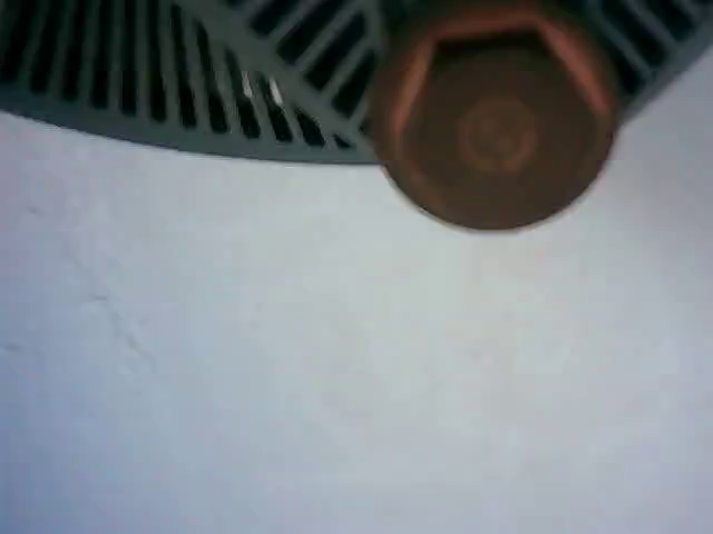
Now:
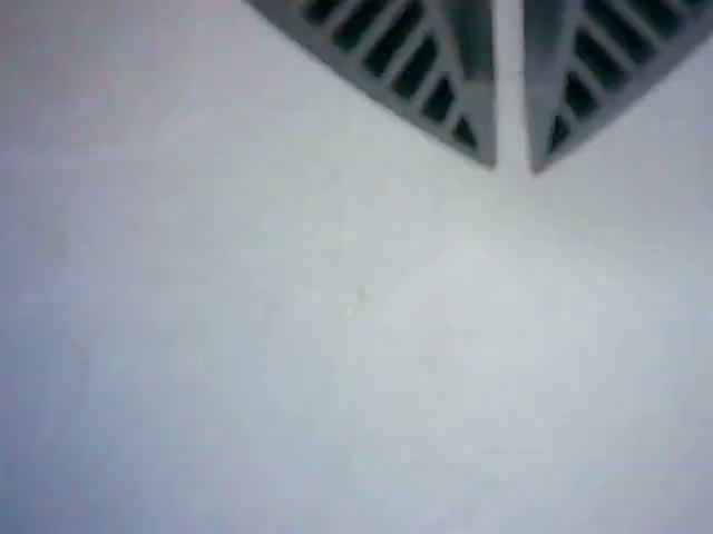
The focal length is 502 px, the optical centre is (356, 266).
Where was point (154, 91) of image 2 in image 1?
out of view
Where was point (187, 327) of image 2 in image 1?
out of view
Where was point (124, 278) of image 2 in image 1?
out of view
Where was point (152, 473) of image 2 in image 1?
out of view
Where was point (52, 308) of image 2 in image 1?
out of view
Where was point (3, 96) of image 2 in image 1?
out of view
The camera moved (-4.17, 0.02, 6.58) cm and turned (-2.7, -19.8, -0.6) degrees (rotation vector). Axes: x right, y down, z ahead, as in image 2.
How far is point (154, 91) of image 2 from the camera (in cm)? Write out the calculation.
Match in image 1: out of view, so can't triangulate
Depth by eye ≈ 17.5 cm
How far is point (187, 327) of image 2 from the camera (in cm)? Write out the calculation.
Match in image 1: out of view, so can't triangulate
Depth by eye ≈ 15.9 cm
